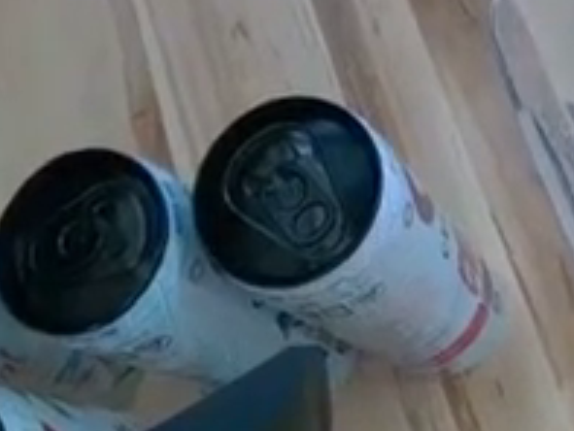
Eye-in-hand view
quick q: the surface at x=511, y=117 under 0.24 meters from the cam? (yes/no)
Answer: no
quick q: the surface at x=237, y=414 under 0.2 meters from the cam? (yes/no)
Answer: yes
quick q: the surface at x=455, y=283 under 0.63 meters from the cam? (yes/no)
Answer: yes
